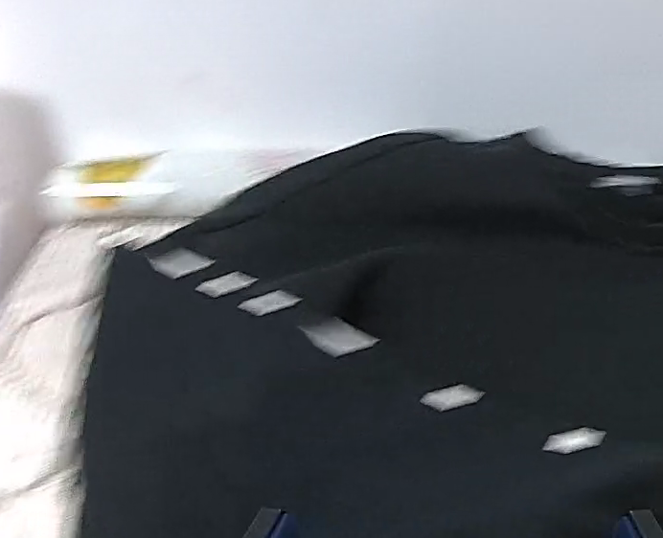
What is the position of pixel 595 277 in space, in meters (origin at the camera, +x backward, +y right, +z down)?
(-0.365, 0.172, 0.002)

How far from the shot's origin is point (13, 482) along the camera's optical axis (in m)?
0.261

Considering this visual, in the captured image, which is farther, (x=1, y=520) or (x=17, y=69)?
(x=17, y=69)

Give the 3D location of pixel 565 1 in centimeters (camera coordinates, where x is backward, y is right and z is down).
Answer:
(-37.2, 15.6, -19.8)

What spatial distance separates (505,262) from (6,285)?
0.384 m

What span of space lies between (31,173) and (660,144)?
50.9cm

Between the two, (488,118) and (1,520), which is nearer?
(1,520)

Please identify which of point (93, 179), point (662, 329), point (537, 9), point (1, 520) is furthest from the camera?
point (93, 179)

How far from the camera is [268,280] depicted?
0.344m

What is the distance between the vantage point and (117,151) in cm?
45.9

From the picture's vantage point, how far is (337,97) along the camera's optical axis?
0.429 meters

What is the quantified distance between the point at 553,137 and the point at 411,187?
0.428 ft

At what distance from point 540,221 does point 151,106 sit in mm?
303

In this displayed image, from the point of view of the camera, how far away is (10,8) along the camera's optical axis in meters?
0.393

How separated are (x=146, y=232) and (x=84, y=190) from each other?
2.45 inches

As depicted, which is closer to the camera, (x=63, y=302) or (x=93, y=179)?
(x=63, y=302)

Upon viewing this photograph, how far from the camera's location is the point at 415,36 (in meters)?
0.401

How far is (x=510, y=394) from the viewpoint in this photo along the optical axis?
28.4 centimetres

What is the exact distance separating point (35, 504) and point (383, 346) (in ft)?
0.655

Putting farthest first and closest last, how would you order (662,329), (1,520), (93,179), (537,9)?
(93,179), (537,9), (662,329), (1,520)

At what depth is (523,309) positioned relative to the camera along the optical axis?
337mm

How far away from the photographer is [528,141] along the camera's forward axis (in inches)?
16.93

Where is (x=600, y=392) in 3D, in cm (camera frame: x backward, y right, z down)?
(-28.5, 14.1, 6.4)
